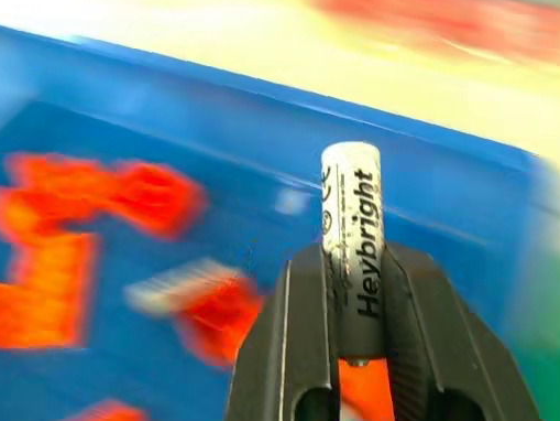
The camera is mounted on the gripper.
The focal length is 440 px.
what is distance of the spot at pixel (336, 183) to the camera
Approx. 9.3 cm.

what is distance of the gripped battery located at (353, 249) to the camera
Approx. 8.8 cm.

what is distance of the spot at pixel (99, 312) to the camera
Approx. 19.7 cm.

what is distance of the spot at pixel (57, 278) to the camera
Approx. 20.8 cm.

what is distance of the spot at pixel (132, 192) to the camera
Approx. 23.2 cm.

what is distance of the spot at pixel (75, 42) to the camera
Approx. 24.8 cm.

